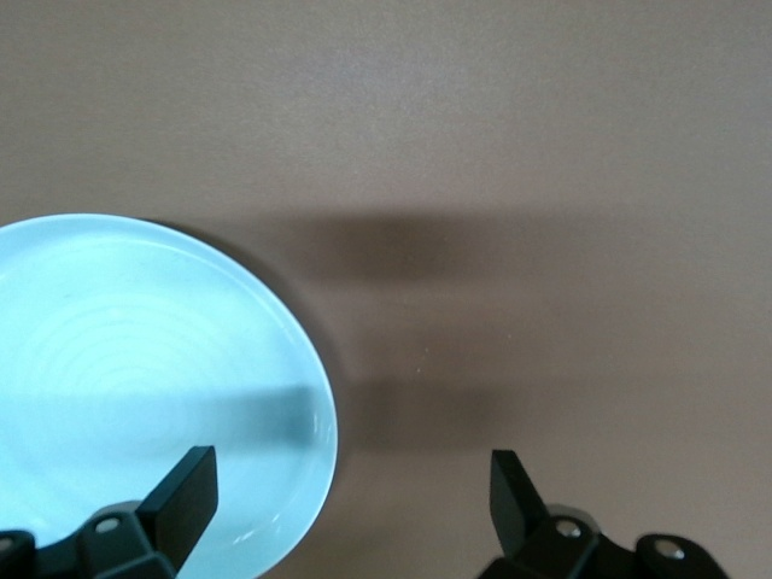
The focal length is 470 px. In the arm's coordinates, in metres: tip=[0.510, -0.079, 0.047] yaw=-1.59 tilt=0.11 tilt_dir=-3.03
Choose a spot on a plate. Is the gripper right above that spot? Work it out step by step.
Plate: pixel (146, 349)
Spot straight below the gripper: (362, 395)
Gap right in the image ≈ -0.095 m
Gap up in the image ≈ 0.024 m
Image right, in the arm's axes = (cos(yaw), sin(yaw)) = (cos(-1.59), sin(-1.59)) = (-0.019, -1.000)
Image up, in the arm's axes = (-sin(yaw), cos(yaw)) = (1.000, -0.019)
Move = gap right · image right + gap up · image up = -0.095 · (-0.019, -1.000) + 0.024 · (1.000, -0.019) = (0.026, 0.095) m
Goal = tip + move = (0.510, -0.079) + (0.026, 0.095) = (0.536, 0.016) m
Distance to move = √(0.026² + 0.095²) = 0.098 m
Lined up (within 0.02 m)? 0.098 ≥ 0.02, so no
